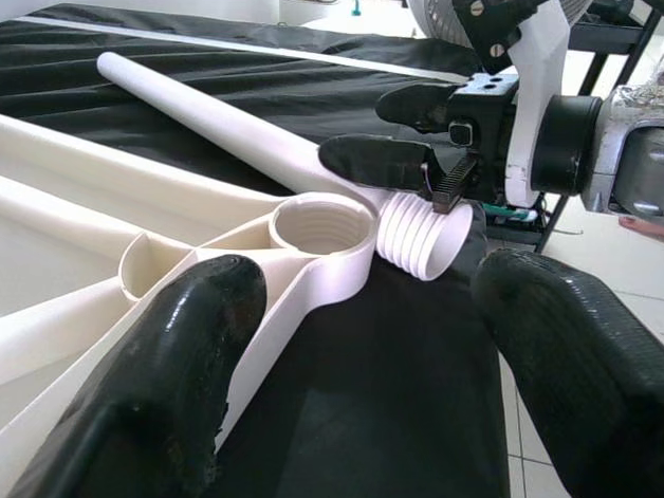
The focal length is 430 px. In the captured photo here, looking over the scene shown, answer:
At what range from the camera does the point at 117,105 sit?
0.389 m

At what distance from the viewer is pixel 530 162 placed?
0.183 meters

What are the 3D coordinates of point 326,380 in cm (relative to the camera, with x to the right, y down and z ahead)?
(-0.2, 5.7, 18.5)

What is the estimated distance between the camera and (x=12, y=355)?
0.513 ft

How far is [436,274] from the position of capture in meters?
0.216

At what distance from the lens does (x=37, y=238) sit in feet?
0.701

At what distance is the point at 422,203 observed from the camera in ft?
0.695

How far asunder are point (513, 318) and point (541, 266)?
11mm

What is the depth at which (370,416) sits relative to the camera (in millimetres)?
174

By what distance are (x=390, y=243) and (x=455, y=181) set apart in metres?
0.043

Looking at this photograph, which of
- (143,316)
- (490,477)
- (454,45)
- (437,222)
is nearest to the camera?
(143,316)

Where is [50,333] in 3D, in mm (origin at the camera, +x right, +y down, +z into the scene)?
(-108, 33, 164)

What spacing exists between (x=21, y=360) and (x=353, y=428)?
12.6cm

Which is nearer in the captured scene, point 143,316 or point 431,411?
point 143,316

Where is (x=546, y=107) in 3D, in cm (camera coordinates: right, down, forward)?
(9.0, -6.0, 18.0)

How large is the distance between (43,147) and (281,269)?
0.563 ft

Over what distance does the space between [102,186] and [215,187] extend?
6.9 centimetres

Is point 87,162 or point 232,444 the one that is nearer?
point 232,444

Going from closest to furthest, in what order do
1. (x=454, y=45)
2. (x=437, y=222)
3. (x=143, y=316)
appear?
1. (x=143, y=316)
2. (x=437, y=222)
3. (x=454, y=45)

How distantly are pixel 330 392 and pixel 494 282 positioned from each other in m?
0.111

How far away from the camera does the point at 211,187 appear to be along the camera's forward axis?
0.224 meters

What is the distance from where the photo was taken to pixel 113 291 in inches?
7.04

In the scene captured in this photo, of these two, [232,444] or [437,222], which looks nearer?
[232,444]
